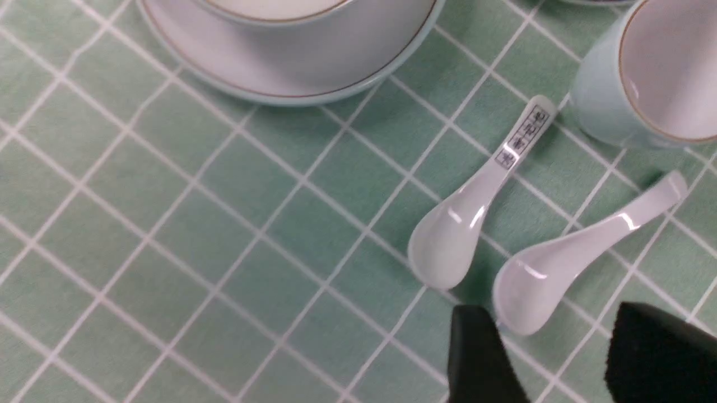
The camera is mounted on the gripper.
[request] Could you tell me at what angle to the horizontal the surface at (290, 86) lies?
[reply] about 15 degrees
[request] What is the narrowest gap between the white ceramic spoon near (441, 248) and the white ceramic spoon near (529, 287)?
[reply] about 0.6 inches
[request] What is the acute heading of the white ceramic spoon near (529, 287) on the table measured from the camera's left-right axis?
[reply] about 40 degrees
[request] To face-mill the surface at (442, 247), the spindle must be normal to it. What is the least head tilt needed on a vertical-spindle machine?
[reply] about 20 degrees
